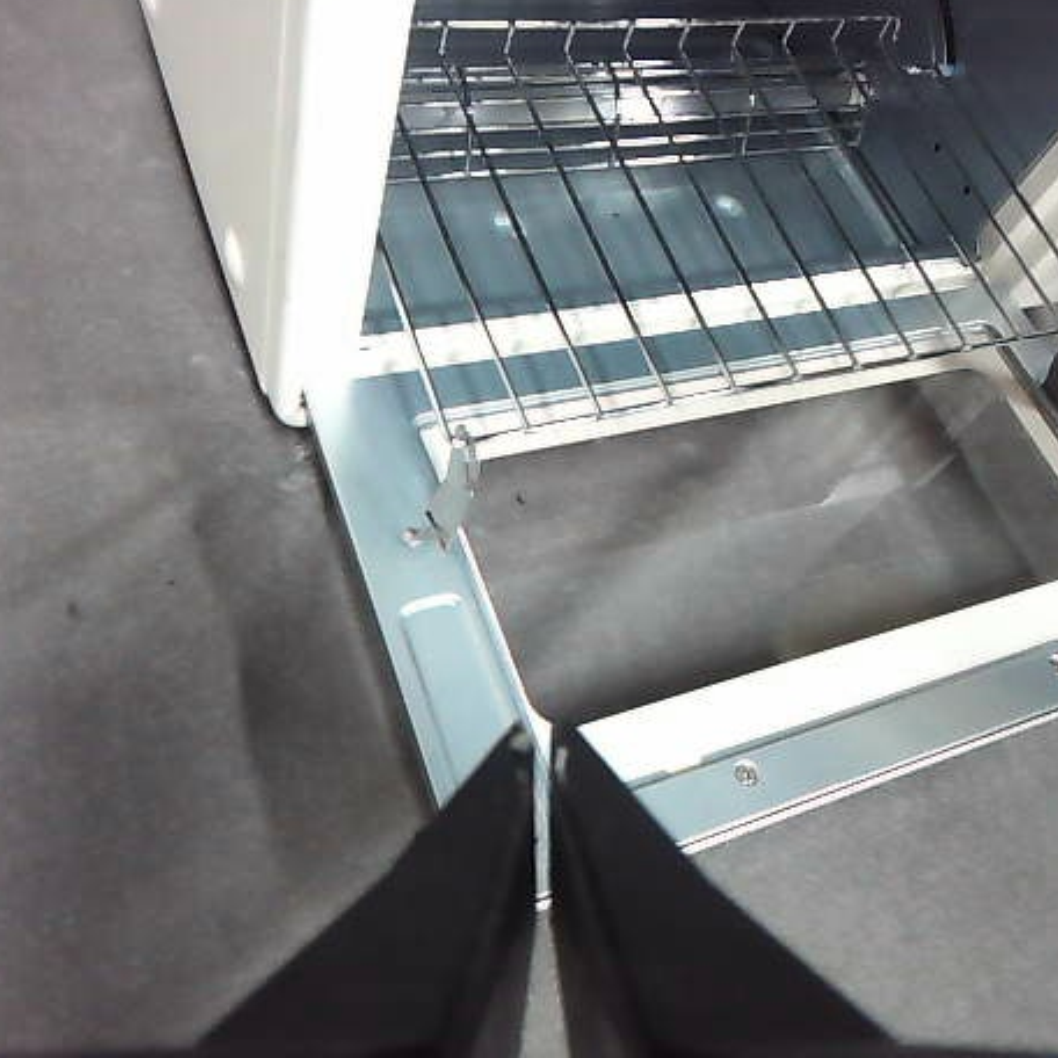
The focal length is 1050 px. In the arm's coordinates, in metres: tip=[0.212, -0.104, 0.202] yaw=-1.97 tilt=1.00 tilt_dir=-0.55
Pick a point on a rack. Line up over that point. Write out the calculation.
Rack: at (687, 223)
Going straight down, the gripper lands at: (386, 1008)
Error right in the picture: about 0.100 m
Error up in the picture: about 0.307 m
Picture right, in the arm's axes = (cos(yaw), sin(yaw)) = (cos(-1.97), sin(-1.97)) = (-0.389, -0.921)
Picture up, in the arm's axes = (-sin(yaw), cos(yaw)) = (0.921, -0.389)
Move = error right * picture right + error up * picture up = 0.100 * (-0.389, -0.921) + 0.307 * (0.921, -0.389) = (0.244, -0.212) m
Goal = tip + move = (0.212, -0.104) + (0.244, -0.212) = (0.456, -0.316) m
Distance to move = sqrt(0.244^2 + (-0.212)^2) = 0.323 m
Already lined up (within 0.02 m)? 0.323 >= 0.02, so no
